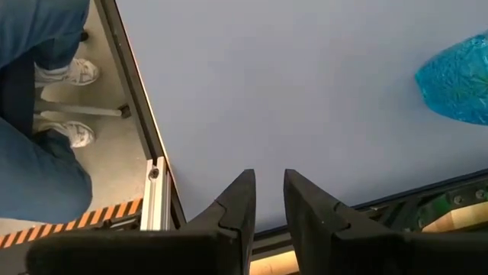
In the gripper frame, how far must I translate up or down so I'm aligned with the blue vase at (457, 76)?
Approximately 34 millimetres up.
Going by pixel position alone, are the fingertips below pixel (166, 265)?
No.
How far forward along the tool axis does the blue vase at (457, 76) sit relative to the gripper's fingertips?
That'd be 104 millimetres.
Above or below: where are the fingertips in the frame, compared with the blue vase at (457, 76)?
The fingertips appear below the blue vase at (457, 76) in the frame.
